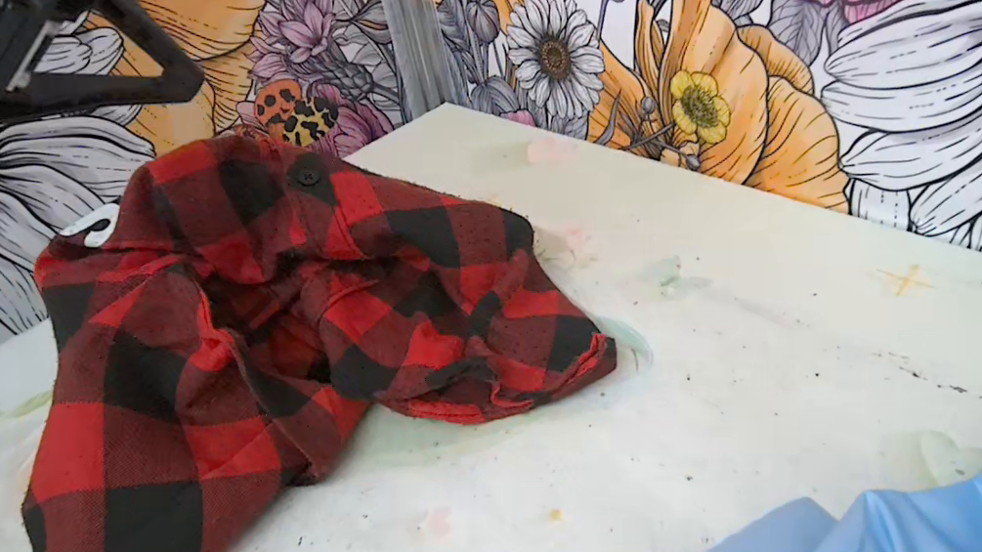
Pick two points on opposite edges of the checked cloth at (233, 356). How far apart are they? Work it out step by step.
True span ≈ 18.3 cm
Edges: (129, 185), (310, 482)
Apparent span = sqrt((310 - 129)^2 + (482 - 185)^2) = 348 px
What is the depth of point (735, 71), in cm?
52.6
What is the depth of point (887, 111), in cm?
45.8
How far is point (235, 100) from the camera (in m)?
0.65
